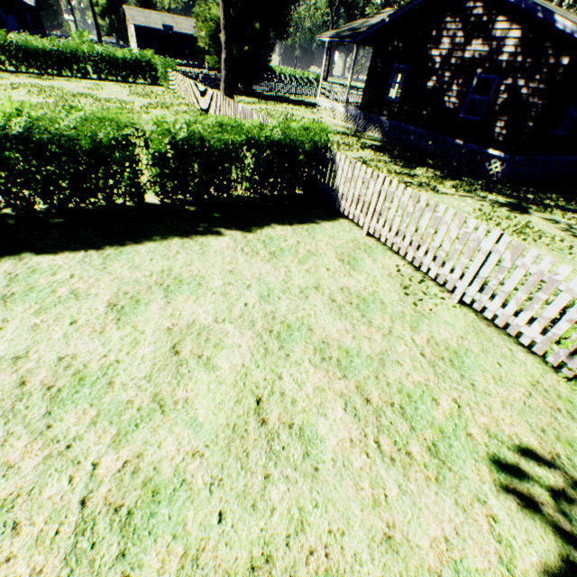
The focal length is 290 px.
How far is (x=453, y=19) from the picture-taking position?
1261 cm

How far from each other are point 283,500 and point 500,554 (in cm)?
185

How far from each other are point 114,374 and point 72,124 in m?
4.54

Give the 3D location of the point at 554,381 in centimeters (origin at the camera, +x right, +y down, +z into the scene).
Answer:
(365, 128, 396)

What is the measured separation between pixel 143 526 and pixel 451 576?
95.9 inches

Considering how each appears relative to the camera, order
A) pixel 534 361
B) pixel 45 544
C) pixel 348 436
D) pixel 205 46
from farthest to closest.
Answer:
pixel 205 46, pixel 534 361, pixel 348 436, pixel 45 544

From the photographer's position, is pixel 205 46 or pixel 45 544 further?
pixel 205 46

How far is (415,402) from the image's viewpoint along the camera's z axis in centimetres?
343

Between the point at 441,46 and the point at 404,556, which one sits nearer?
the point at 404,556

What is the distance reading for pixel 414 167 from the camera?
41.9ft

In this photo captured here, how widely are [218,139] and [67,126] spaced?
2.52m

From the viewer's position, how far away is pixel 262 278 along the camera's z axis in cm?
499

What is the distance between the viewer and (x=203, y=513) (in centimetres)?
237

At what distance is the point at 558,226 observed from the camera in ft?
29.3

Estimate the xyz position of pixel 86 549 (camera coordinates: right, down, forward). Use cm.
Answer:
(-149, 192, 212)

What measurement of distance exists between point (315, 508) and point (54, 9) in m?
122

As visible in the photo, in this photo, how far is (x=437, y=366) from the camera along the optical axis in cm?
391

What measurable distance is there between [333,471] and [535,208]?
38.7ft

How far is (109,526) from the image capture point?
7.35ft

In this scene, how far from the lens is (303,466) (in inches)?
108

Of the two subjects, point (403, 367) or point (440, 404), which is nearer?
point (440, 404)

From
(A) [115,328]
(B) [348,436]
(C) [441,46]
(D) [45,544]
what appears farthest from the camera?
(C) [441,46]

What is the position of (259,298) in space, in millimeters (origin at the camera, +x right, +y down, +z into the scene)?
(-463, 164, 4555)
